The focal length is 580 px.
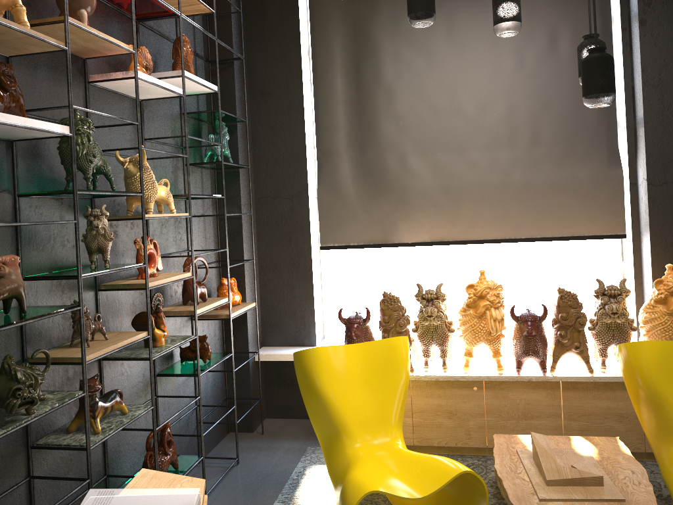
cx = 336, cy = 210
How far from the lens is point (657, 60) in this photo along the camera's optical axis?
149 inches

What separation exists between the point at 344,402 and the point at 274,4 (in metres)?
3.04

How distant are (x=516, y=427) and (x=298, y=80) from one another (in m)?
2.87

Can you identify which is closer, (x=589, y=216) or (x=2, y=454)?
(x=2, y=454)

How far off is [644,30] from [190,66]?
291 cm

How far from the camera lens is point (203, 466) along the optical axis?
10.6 feet

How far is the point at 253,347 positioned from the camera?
4357 mm

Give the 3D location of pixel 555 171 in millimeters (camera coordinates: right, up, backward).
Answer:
(1548, 271, -4105)

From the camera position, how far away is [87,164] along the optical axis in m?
2.45

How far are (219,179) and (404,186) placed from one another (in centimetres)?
137

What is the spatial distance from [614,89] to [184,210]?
2595 millimetres

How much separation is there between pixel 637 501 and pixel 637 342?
719 millimetres

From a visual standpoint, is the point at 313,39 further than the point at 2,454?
Yes

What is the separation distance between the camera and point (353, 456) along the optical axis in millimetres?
2862

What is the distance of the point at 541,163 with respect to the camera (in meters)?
4.13

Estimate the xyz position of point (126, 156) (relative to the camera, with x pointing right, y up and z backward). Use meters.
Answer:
(-1.12, 0.29, -3.11)

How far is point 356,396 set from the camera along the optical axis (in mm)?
3050

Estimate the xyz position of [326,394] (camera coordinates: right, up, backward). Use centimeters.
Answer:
(-5, -94, -297)

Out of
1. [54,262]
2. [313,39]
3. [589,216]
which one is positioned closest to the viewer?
[54,262]

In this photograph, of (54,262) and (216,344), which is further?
(216,344)

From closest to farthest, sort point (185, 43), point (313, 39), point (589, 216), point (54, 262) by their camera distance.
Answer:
point (54, 262) < point (185, 43) < point (589, 216) < point (313, 39)

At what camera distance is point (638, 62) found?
3835 millimetres

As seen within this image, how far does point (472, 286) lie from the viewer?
360cm
